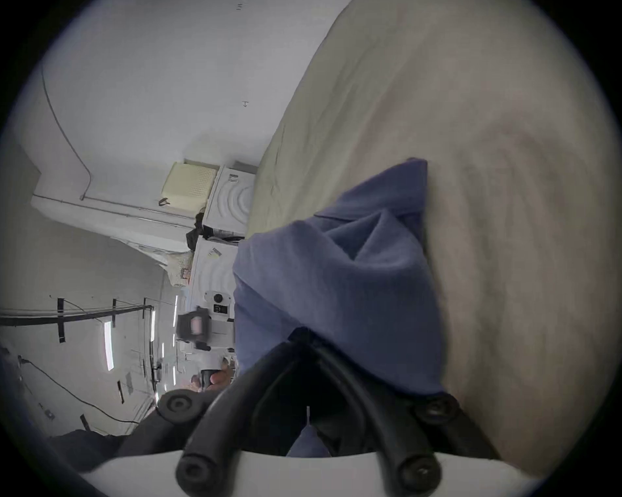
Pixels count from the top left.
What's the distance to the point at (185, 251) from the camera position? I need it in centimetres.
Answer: 202.7
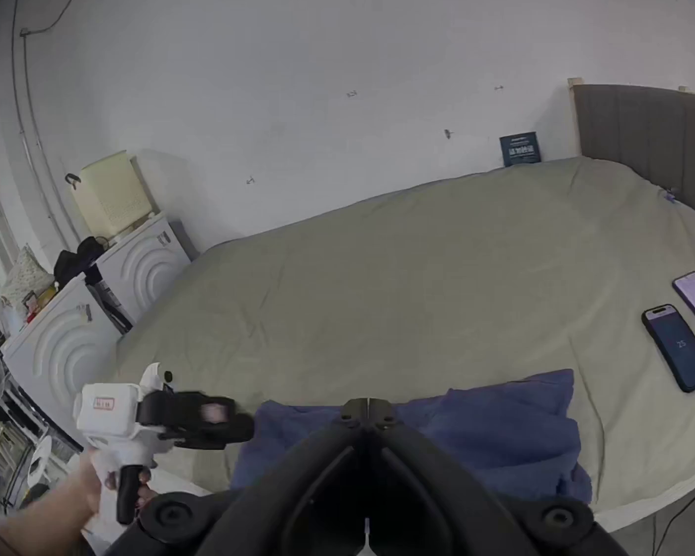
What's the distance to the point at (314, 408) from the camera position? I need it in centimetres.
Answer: 37.5
